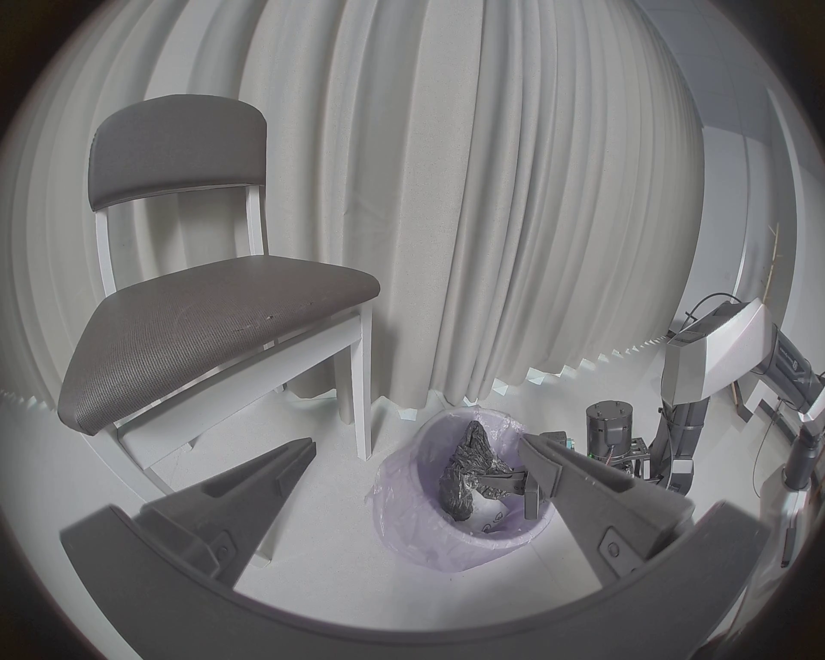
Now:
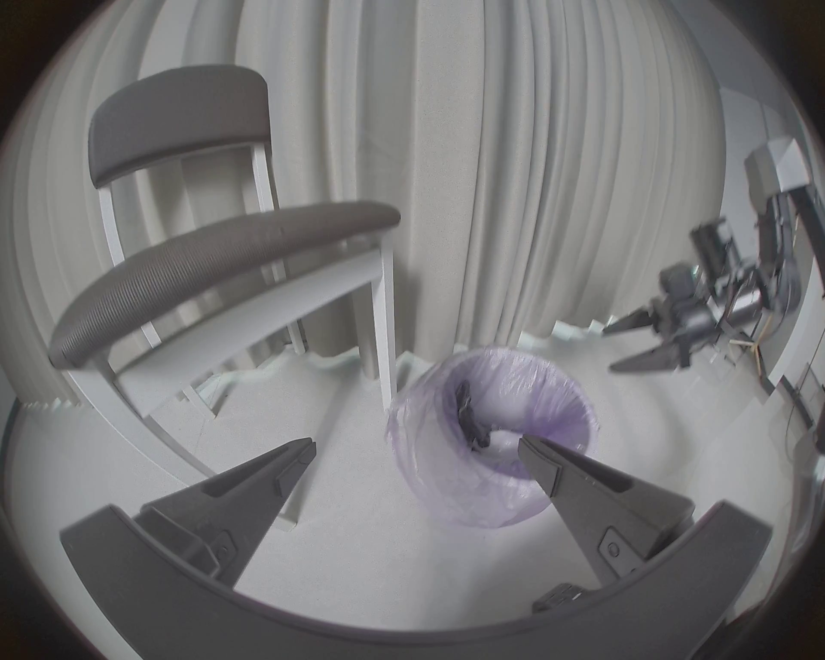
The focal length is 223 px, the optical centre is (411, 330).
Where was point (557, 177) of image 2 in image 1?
[532, 239]
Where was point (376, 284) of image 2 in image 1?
[355, 345]
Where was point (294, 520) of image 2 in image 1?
[268, 557]
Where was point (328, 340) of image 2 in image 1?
[307, 382]
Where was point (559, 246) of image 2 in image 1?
[532, 300]
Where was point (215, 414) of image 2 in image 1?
[192, 446]
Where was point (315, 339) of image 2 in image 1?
[294, 380]
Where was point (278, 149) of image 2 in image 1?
[271, 192]
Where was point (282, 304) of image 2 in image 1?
[269, 373]
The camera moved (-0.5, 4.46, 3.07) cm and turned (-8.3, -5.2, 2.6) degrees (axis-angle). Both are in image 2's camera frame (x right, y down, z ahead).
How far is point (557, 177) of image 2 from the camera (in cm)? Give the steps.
Match in image 1: (532, 239)
Lens distortion: too large to triangulate
Depth ≈ 38.9 cm
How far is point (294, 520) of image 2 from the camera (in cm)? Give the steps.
Match in image 1: (268, 557)
Lens distortion: too large to triangulate
Depth ≈ 30.6 cm
